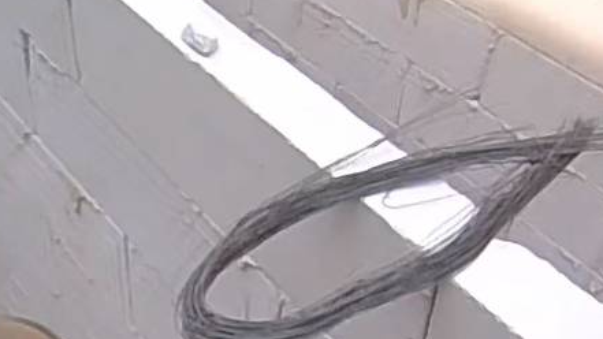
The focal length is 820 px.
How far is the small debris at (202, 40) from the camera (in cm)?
82.1
